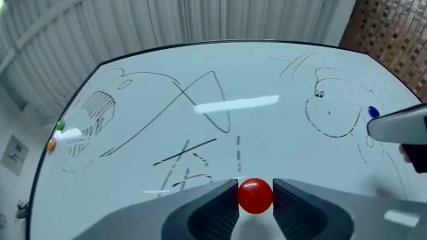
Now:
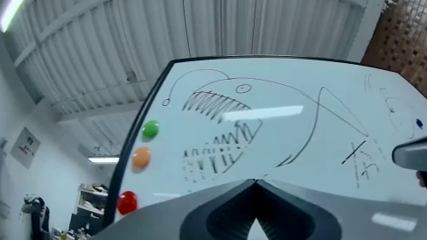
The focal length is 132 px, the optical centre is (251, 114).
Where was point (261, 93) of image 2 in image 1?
[134, 86]
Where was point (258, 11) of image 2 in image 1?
[223, 0]
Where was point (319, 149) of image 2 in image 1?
[139, 144]
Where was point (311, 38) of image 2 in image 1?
[284, 24]
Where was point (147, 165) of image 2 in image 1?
[53, 149]
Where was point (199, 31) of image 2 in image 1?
[164, 24]
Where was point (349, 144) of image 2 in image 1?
[180, 142]
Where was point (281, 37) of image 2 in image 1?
[250, 25]
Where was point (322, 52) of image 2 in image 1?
[297, 40]
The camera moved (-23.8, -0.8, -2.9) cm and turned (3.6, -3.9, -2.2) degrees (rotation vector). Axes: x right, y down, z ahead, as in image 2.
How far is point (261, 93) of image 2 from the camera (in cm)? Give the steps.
Same point in image 1: (134, 86)
Lens distortion: too large to triangulate
Depth ≈ 26.1 cm
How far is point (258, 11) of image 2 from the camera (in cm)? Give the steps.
Same point in image 1: (223, 0)
Lens distortion: too large to triangulate
Depth ≈ 121.3 cm
